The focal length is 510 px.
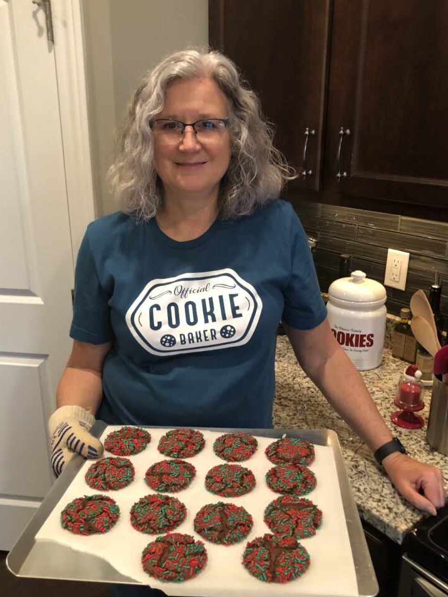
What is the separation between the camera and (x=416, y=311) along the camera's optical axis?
55.5 inches

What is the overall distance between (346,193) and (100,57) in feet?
3.13

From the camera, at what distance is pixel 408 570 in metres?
0.96

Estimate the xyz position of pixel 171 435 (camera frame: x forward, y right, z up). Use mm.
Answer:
(1088, -111, -292)

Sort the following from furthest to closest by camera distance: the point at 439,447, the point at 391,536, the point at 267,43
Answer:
the point at 267,43, the point at 439,447, the point at 391,536

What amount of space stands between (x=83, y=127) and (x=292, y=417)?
3.56ft

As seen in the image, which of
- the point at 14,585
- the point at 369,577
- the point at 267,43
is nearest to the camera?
the point at 369,577

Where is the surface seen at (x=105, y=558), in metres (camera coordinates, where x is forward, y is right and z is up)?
(0.83, -0.19, -0.42)

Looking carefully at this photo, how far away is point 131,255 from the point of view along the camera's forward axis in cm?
112

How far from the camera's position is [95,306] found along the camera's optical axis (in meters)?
1.14

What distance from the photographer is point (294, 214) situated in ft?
3.86

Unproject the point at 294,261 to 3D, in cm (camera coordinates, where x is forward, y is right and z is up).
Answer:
(113, 16, 8)

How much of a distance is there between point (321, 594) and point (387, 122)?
102cm

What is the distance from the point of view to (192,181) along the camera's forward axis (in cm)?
107

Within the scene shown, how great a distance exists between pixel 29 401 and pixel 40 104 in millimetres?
1048

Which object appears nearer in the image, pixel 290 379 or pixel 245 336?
pixel 245 336

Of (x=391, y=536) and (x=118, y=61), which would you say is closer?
(x=391, y=536)

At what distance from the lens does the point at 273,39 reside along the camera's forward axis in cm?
147

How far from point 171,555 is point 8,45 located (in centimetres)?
150

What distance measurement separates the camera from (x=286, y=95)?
1475mm

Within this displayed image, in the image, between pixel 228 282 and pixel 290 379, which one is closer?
pixel 228 282

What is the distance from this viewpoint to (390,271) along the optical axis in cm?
171

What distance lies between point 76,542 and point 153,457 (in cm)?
25
